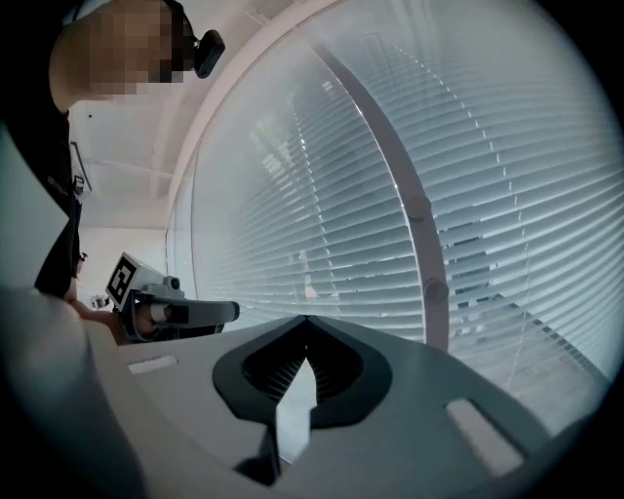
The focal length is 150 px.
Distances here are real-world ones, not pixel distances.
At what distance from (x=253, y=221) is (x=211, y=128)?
106.3cm

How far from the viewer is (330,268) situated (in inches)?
11.36

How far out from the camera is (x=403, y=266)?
0.675 feet

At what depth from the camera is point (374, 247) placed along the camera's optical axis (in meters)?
0.235

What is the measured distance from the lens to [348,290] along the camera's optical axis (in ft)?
0.864

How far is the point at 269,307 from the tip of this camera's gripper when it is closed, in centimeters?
31.7

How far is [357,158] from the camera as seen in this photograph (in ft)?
0.818

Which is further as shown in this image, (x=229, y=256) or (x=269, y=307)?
(x=229, y=256)

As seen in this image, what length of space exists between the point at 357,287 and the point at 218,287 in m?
0.572

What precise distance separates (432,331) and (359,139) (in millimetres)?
352

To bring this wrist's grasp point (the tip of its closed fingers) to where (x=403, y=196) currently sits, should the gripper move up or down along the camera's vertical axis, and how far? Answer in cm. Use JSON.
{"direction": "up", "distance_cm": 12.8}

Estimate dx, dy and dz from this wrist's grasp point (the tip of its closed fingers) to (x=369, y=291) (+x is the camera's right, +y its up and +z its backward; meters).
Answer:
(0.107, -0.027, -0.133)

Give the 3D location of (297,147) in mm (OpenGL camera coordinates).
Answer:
(-34, 255, -342)

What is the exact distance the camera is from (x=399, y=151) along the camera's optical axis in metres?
0.190

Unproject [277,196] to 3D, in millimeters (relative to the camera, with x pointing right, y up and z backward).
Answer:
(-90, 133, -379)

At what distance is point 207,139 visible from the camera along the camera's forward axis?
81.3cm

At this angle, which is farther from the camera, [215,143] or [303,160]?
[215,143]

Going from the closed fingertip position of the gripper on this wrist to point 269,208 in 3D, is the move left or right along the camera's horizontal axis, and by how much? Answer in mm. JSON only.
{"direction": "left", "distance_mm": 108}

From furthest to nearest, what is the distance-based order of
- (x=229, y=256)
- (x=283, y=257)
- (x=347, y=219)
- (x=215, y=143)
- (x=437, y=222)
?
(x=215, y=143) > (x=229, y=256) > (x=283, y=257) > (x=347, y=219) > (x=437, y=222)

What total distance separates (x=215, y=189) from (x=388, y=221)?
2.379 feet

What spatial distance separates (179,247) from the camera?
1.046 m

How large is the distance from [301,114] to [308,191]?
9.75 inches

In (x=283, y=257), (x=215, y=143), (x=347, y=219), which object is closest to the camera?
(x=347, y=219)

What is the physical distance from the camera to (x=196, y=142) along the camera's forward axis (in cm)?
102.7

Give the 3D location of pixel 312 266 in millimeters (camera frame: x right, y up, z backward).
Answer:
(3, -44, -314)

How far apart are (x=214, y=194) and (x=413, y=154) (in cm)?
76.4

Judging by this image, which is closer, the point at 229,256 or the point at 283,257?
the point at 283,257
